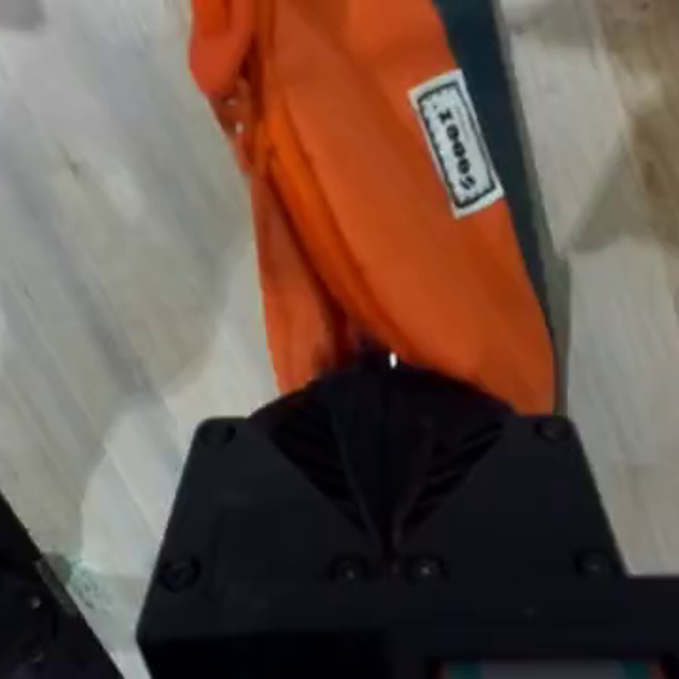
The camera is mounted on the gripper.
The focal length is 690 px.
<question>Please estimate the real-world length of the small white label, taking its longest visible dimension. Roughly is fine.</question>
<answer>approx. 0.04 m</answer>
